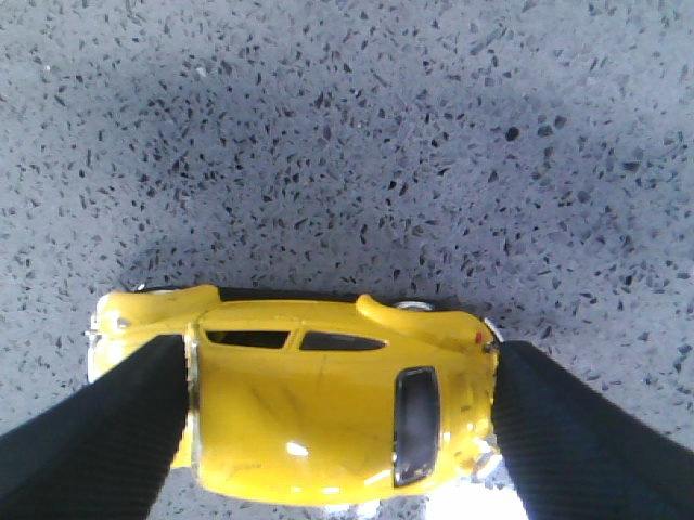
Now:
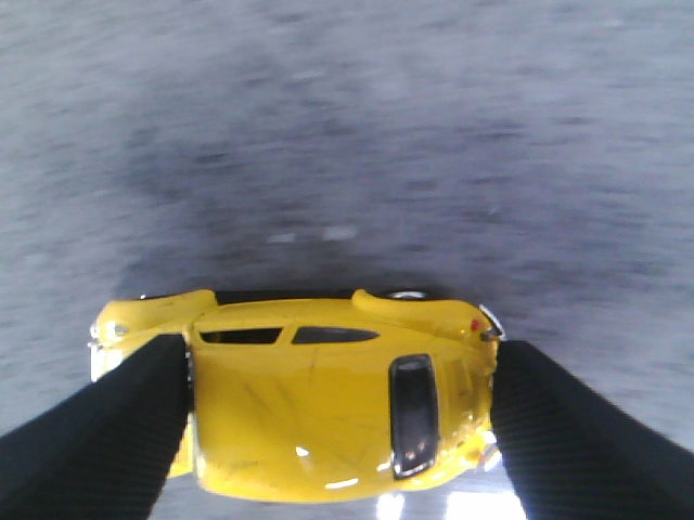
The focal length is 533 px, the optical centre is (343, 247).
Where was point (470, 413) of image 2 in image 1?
moved
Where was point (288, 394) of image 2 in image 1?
moved
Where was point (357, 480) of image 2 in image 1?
moved
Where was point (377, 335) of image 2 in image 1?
moved
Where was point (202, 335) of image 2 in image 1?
moved
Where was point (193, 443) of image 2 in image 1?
moved
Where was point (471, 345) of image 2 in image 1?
moved
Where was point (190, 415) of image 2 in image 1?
moved
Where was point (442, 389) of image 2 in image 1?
moved
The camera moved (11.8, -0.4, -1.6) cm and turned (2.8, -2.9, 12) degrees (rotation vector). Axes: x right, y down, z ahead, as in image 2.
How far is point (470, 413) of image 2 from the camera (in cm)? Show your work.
Match in image 1: it moved, so can't triangulate
Depth ~ 11.1 cm
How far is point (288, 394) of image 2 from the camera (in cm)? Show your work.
Match in image 1: it moved, so can't triangulate
Depth ~ 10.6 cm
